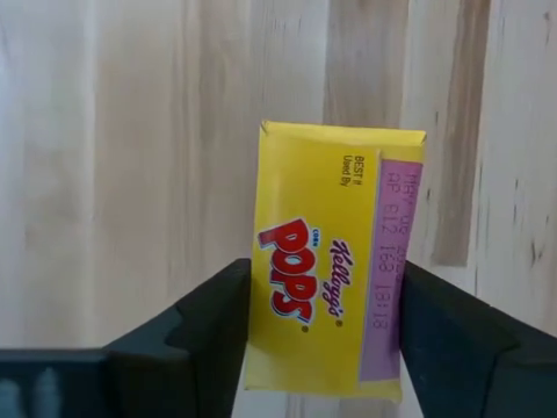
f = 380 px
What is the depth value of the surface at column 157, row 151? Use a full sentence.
The camera is separated from the surface at column 157, row 151 by 22.5 centimetres.
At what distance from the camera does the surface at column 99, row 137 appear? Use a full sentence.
Seen from the camera, the surface at column 99, row 137 lies at a depth of 22.7 centimetres.
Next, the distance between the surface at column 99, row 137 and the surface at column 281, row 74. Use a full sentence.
Measured point to point, the surface at column 99, row 137 and the surface at column 281, row 74 are 11.4 centimetres apart.
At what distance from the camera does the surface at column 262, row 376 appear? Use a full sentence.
Measured from the camera, the surface at column 262, row 376 is 9.6 centimetres away.
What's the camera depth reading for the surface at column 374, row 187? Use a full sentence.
The camera sees the surface at column 374, row 187 at a depth of 8.9 centimetres.
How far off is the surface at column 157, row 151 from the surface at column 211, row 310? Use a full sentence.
A straight line from the surface at column 211, row 310 to the surface at column 157, row 151 would be 17.2 centimetres long.
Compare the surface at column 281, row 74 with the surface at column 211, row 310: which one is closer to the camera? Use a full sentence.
Between the surface at column 281, row 74 and the surface at column 211, row 310, the one closer to the camera is the surface at column 211, row 310.
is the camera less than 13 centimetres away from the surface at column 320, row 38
No.
